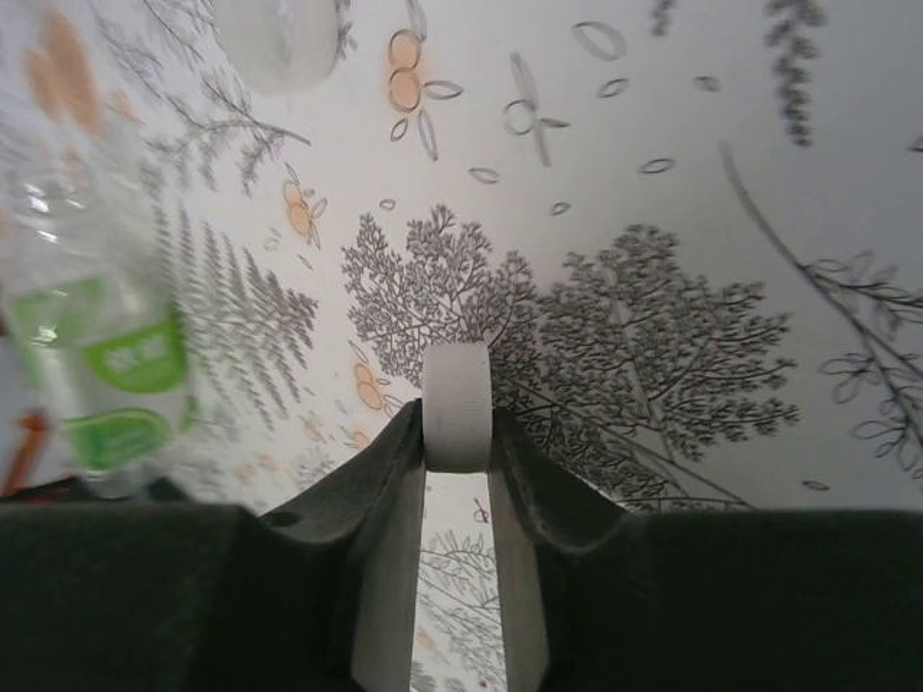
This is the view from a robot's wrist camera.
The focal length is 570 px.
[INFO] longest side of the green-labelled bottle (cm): 21.3
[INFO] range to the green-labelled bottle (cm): 24.5
